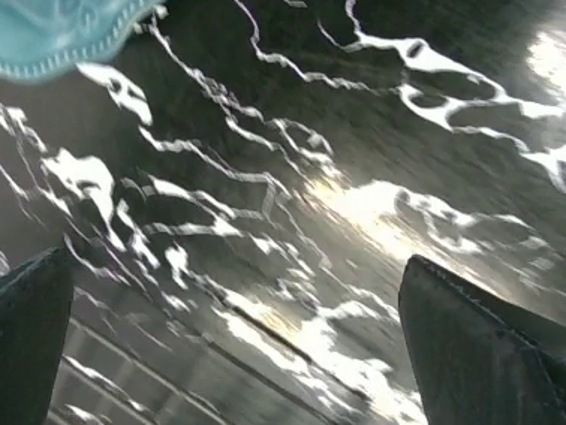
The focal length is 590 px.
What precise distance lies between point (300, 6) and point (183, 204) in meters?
0.107

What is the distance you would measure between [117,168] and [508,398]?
8.77 inches

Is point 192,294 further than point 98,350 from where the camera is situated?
No

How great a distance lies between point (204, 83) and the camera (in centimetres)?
24.7

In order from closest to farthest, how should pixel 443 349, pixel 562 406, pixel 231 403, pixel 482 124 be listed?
pixel 562 406
pixel 443 349
pixel 482 124
pixel 231 403

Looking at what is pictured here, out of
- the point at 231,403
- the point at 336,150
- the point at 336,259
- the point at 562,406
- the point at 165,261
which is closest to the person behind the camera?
the point at 562,406

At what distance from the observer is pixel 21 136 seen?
11.21 inches

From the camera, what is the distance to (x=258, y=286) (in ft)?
0.938

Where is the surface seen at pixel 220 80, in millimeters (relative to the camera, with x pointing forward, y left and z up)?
(244, 26, 56)

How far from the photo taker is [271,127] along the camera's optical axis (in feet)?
0.812

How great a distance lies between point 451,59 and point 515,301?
106 millimetres

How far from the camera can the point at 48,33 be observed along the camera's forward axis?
0.232 m

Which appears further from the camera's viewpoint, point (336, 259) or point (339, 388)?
point (339, 388)

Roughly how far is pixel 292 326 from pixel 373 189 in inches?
3.35

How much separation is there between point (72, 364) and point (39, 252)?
77mm

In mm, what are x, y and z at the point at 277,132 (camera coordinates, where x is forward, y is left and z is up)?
(248, 3, 34)

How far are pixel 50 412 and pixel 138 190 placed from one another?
0.617 ft

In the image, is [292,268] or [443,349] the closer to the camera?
[443,349]

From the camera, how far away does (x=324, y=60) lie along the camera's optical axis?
0.229 meters

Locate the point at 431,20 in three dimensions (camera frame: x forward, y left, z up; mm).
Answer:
(213, -53, 69)

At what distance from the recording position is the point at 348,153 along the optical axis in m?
0.244

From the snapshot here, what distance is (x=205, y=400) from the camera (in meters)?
0.330

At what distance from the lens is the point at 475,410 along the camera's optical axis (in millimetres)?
106
